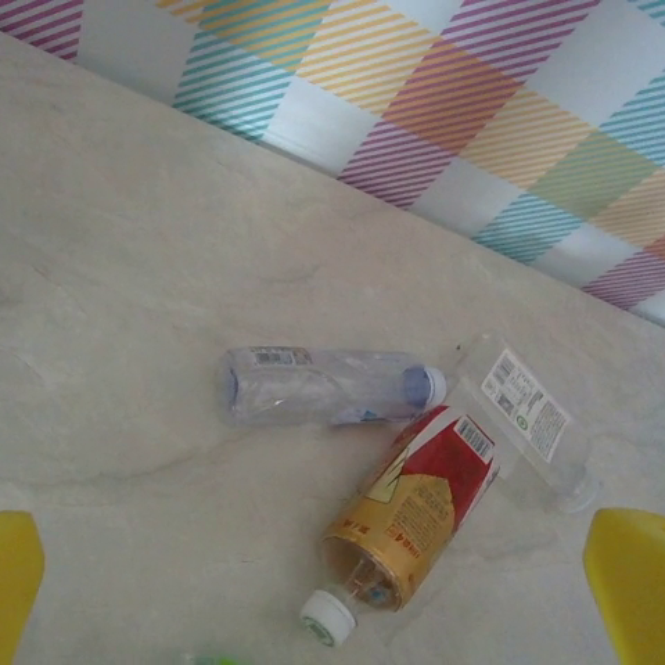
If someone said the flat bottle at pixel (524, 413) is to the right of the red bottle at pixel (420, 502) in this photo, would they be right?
yes
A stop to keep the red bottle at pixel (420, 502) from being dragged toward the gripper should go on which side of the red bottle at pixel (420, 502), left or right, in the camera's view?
left
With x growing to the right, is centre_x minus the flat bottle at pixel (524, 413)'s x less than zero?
yes
